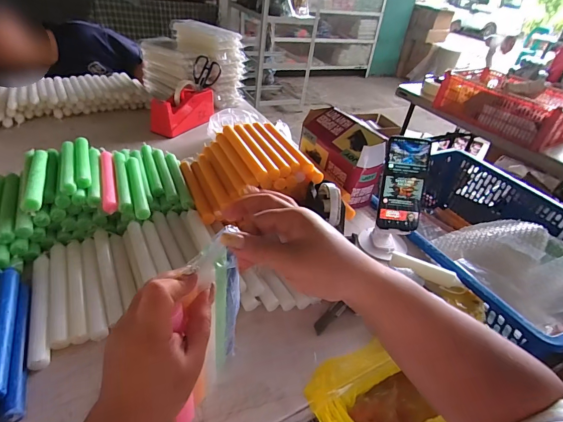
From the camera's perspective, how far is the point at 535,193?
0.846 metres

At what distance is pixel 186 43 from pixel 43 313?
1.019 m

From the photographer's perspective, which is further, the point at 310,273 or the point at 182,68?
the point at 182,68

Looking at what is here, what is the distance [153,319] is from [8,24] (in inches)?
50.53

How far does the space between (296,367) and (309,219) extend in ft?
0.909

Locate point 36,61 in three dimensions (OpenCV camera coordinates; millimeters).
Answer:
(-799, -486, 1108)

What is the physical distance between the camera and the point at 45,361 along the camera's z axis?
411 mm

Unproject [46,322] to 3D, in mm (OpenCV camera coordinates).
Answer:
(-310, 147, 448)

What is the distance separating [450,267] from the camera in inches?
24.41

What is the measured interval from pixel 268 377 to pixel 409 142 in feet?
1.441

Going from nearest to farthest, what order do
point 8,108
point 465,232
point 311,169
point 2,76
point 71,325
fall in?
point 71,325
point 311,169
point 465,232
point 8,108
point 2,76

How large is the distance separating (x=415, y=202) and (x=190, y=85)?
30.06 inches

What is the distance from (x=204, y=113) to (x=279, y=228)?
892 millimetres

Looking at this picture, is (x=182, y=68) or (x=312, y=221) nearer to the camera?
(x=312, y=221)

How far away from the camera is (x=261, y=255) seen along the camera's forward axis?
0.262 m

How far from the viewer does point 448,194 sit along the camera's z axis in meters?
1.076

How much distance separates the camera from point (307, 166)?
0.635m

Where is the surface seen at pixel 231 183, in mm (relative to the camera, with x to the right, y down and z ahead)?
(-95, -52, 650)

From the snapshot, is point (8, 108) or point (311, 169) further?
point (8, 108)

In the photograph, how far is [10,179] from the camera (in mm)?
629

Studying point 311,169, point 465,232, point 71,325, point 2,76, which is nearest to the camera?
point 71,325

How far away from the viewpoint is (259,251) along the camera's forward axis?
0.862 feet

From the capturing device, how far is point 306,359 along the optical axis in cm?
46.6
